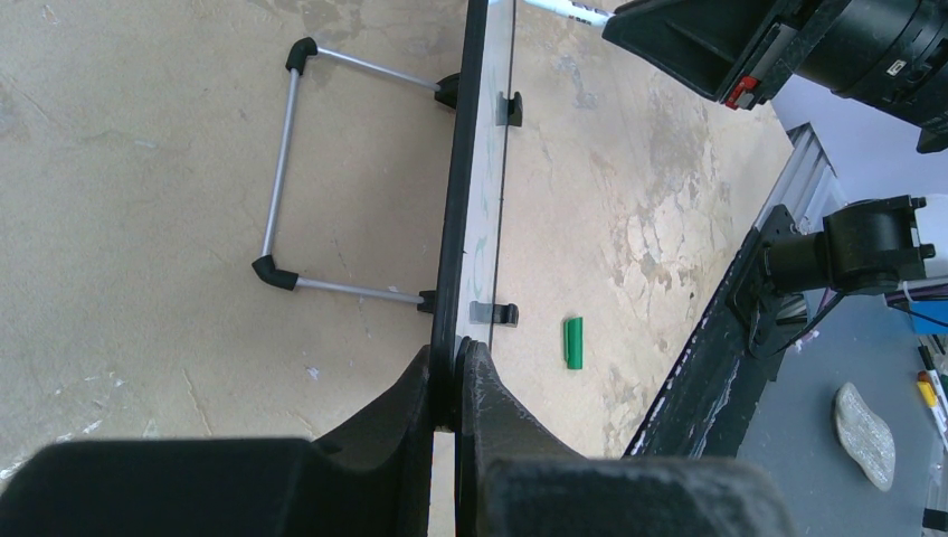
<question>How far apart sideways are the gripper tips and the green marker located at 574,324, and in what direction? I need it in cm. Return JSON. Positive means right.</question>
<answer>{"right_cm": 8.2}</answer>
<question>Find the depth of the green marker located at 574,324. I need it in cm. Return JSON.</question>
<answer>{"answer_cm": 38.5}</answer>
